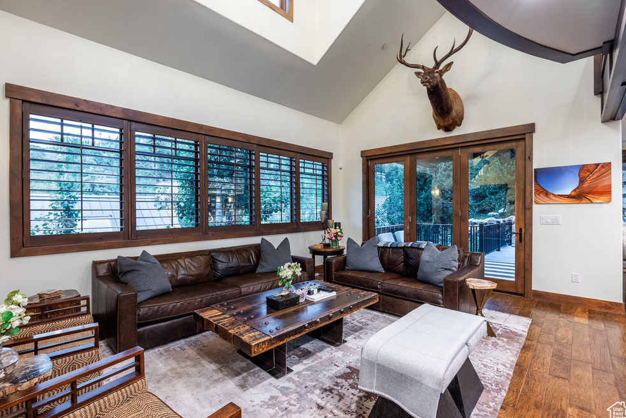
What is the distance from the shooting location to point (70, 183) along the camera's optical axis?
9.65 ft

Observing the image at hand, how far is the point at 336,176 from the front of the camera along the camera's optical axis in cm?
621

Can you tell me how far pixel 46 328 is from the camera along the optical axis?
2098 mm

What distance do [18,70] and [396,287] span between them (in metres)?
4.45

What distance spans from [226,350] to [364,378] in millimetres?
1517

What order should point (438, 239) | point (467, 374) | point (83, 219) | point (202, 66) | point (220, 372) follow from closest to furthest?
point (467, 374)
point (220, 372)
point (83, 219)
point (202, 66)
point (438, 239)

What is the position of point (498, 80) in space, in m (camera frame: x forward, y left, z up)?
(4.33, -2.80, 1.94)

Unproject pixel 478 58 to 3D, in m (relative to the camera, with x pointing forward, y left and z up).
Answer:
(4.51, -2.59, 2.35)

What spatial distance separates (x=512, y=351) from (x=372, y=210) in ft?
11.6

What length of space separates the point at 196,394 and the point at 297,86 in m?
4.44

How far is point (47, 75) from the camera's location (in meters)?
2.82

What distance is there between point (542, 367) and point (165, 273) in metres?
3.61

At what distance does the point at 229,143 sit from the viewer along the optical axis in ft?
14.1

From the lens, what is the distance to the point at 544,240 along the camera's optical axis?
13.0ft

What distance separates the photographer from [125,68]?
333cm

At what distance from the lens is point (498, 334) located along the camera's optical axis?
290cm

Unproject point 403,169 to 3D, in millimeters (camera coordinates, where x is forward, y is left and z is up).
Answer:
(5361, -1709, 747)

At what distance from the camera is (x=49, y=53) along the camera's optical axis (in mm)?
2834

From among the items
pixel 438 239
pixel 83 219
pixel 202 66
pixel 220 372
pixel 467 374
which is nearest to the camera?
pixel 467 374

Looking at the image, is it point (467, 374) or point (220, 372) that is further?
point (220, 372)

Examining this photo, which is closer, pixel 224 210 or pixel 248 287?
pixel 248 287

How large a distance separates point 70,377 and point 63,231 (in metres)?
2.37
